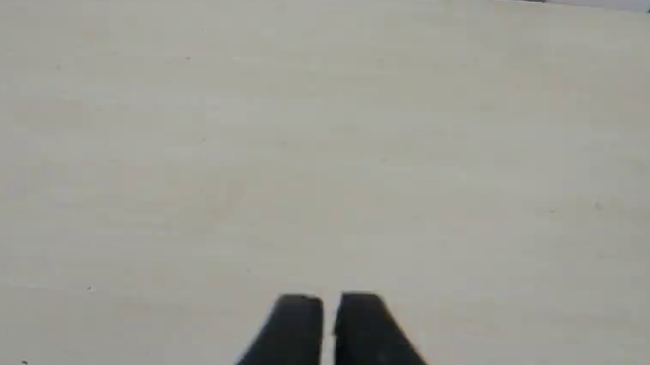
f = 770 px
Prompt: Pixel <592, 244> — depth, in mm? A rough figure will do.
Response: Roughly 418 mm.

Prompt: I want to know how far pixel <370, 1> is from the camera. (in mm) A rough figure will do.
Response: 646 mm from the camera.

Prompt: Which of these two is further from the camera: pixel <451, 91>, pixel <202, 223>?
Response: Probably pixel <451, 91>.

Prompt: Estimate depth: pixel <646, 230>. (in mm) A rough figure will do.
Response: 437 mm, roughly.

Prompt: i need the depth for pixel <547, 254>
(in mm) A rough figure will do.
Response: 405 mm from the camera.

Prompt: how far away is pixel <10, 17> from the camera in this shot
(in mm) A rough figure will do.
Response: It's 529 mm away.

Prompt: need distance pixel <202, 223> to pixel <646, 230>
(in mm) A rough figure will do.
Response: The distance is about 248 mm.

